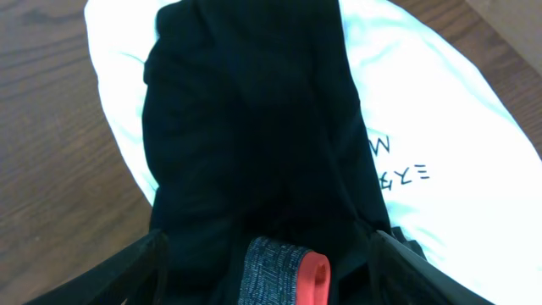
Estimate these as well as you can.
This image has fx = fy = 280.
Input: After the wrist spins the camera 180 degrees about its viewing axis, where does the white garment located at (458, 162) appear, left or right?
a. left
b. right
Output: a
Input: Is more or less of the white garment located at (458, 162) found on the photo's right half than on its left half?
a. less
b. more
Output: b
